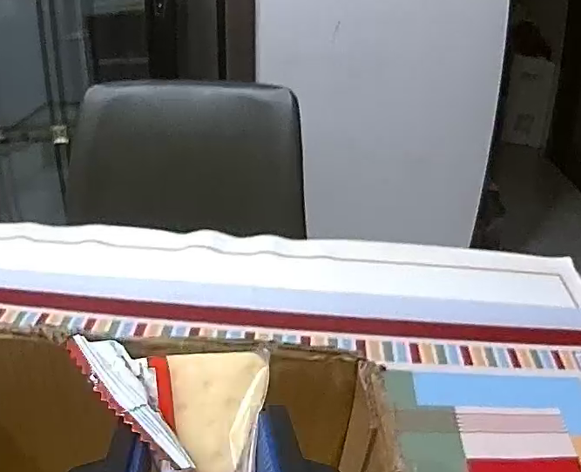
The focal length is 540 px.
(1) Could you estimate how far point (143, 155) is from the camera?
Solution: About 83.5cm.
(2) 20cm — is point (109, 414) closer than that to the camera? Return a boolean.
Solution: false
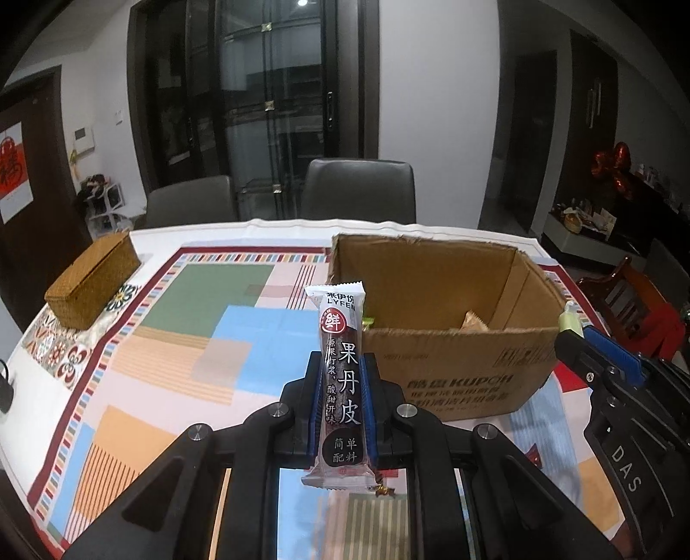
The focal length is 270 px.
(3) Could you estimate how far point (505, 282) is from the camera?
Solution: About 30.7cm.
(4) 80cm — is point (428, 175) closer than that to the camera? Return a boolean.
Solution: false
